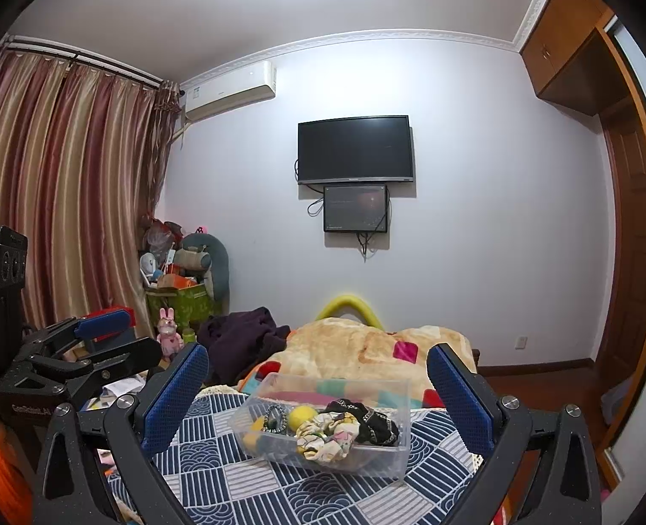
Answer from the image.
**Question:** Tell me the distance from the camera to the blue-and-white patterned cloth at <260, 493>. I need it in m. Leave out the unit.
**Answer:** 0.24

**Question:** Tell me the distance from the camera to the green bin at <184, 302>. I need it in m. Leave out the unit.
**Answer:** 1.51

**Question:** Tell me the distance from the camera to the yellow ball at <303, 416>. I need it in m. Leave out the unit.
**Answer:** 0.32

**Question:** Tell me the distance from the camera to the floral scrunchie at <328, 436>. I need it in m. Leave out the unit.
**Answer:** 0.27

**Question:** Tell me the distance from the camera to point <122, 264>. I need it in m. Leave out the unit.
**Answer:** 1.46

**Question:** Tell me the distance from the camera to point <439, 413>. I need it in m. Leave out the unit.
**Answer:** 0.36

